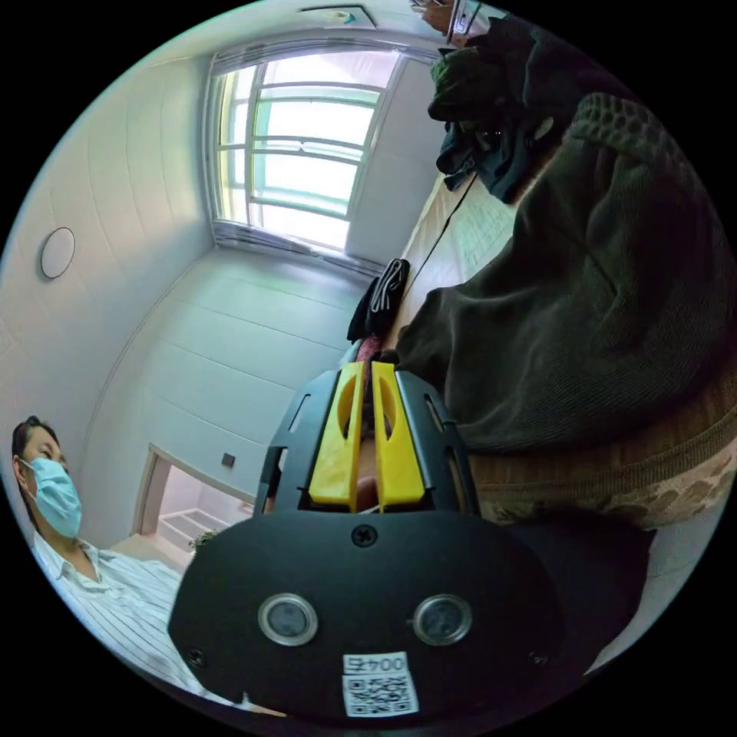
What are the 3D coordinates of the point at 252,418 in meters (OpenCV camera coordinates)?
(-0.982, 0.368, 1.650)

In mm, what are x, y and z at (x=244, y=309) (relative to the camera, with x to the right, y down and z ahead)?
(-1367, -739, 2092)

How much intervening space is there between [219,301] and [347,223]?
1.749 meters

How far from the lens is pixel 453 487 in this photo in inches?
2.37

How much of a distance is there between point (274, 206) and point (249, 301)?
128.4 centimetres

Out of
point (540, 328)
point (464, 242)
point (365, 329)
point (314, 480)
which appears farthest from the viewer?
point (365, 329)

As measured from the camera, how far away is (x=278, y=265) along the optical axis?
2.495 m

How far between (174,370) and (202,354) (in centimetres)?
34.6

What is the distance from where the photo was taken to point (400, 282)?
38.70 inches

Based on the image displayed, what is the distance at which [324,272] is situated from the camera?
2.604 metres

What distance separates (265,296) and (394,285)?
1.887 m

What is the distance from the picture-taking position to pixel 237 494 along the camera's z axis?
136.7 centimetres

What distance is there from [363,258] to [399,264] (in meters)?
1.697

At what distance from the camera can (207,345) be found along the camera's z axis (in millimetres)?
1811

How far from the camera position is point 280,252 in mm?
2445

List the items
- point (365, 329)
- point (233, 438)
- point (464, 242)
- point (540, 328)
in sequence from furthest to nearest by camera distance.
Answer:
point (233, 438), point (365, 329), point (464, 242), point (540, 328)

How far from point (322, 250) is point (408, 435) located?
9.483 feet

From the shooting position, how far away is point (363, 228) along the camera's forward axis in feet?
6.853

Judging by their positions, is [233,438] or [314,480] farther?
[233,438]

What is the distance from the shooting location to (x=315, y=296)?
240.1 centimetres

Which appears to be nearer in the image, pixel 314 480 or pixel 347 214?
pixel 314 480

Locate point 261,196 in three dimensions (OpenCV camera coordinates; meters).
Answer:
(-1.321, -2.222, 1.926)

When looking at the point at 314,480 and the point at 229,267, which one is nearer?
the point at 314,480
